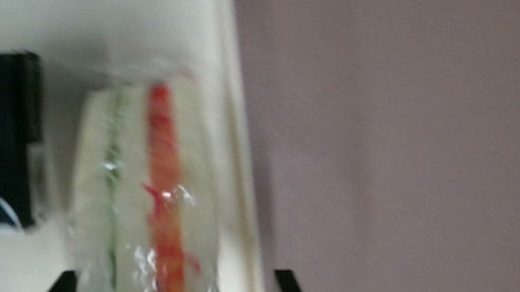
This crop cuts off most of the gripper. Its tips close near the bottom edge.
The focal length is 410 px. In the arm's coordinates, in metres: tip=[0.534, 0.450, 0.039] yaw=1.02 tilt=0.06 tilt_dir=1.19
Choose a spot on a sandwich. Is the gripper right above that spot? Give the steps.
Sandwich: at (147, 236)
Where the gripper would land: (181, 281)
Gap right in the image ≈ -0.010 m
Gap up in the image ≈ 0.027 m
Image right, in the arm's axes = (cos(yaw), sin(yaw)) = (cos(1.02), sin(1.02)) = (0.523, 0.852)
Image up, in the arm's axes = (-sin(yaw), cos(yaw)) = (-0.852, 0.523)
Move = gap right × image right + gap up × image up = -0.010 × (0.523, 0.852) + 0.027 × (-0.852, 0.523) = (-0.028, 0.006) m
New position = tip + move = (0.534, 0.450) + (-0.028, 0.006) = (0.506, 0.456) m
Distance to move = √((-0.028)² + 0.006²) = 0.029 m
Lined up (within 0.02 m)? 0.029 ≥ 0.02, so no
